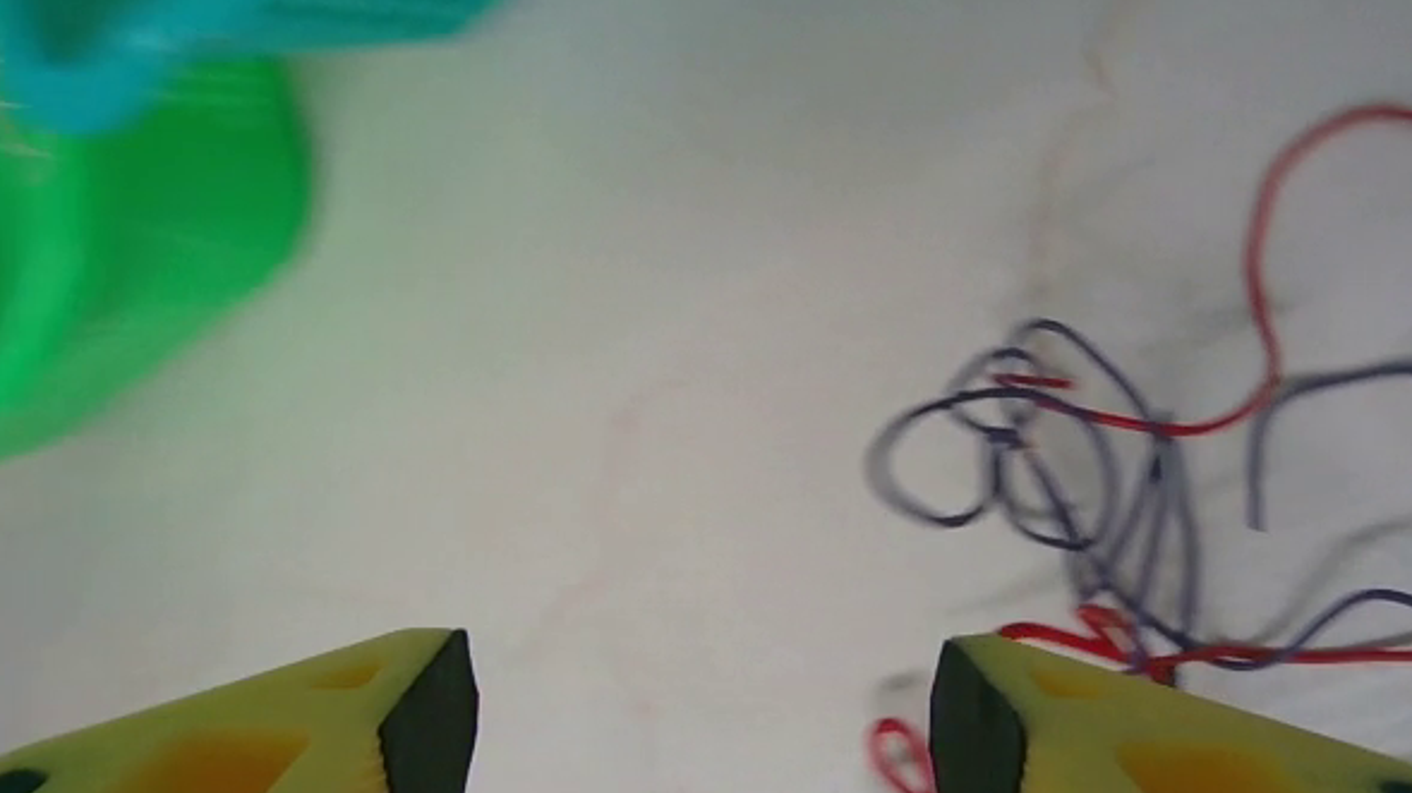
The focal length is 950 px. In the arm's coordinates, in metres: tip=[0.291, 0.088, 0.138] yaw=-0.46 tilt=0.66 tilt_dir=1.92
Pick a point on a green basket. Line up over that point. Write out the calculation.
Green basket: pixel (85, 255)
Going straight down, the gripper lands at: (986, 483)
Gap right in the image ≈ -0.178 m
Gap up in the image ≈ 0.048 m
Image right, in the arm's axes = (cos(yaw), sin(yaw)) = (cos(-0.46), sin(-0.46)) = (0.896, -0.444)
Image up, in the arm's axes = (-sin(yaw), cos(yaw)) = (0.444, 0.896)
Move = gap right × image right + gap up × image up = -0.178 × (0.896, -0.444) + 0.048 × (0.444, 0.896) = (-0.138, 0.122) m
Goal = tip + move = (0.291, 0.088) + (-0.138, 0.122) = (0.153, 0.210) m
Length of the move = √((-0.138)² + 0.122²) = 0.184 m
Lined up before the move (within 0.02 m)? 0.184 ≥ 0.02, so no
